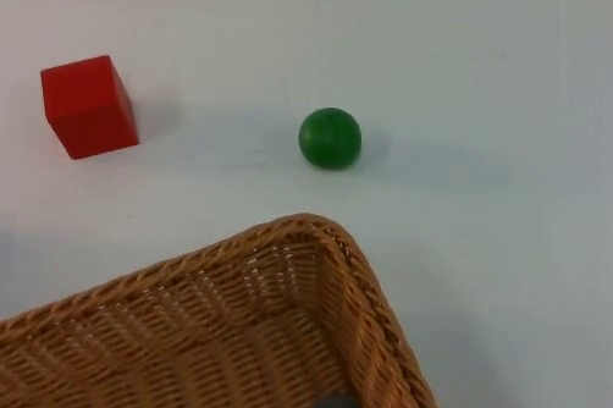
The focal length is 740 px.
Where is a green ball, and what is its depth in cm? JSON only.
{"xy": [331, 136], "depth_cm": 51.8}
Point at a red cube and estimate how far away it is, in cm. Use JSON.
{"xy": [89, 105], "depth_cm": 51.8}
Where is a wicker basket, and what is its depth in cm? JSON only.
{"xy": [368, 285], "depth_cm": 41.7}
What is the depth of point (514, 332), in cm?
47.0
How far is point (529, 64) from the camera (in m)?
0.599
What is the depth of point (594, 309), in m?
0.477
